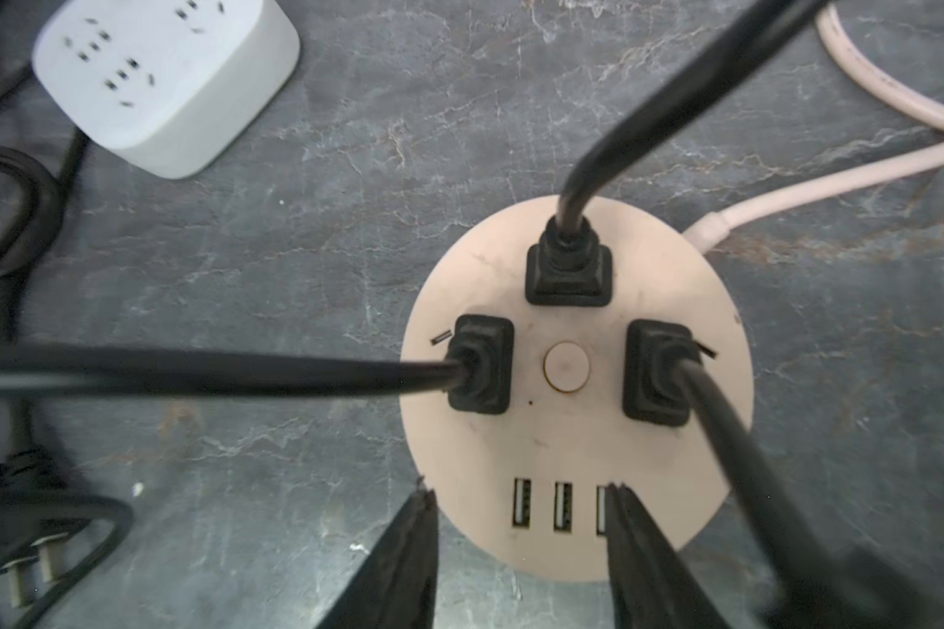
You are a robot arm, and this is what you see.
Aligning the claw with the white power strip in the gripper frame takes 158 millimetres to the left and 88 millimetres up.
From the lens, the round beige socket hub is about 123 millimetres away.
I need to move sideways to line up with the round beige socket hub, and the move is 10 millimetres to the right.
